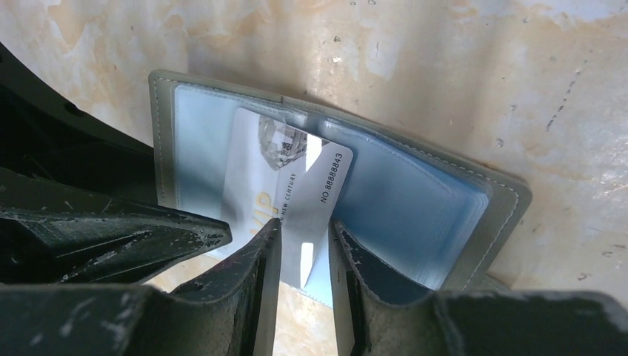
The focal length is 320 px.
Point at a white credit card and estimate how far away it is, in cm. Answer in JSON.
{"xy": [286, 165], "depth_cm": 13.9}
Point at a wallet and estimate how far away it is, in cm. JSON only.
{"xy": [430, 209], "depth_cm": 12.0}
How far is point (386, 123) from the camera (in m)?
0.126
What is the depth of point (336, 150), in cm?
13.0
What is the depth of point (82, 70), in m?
0.220
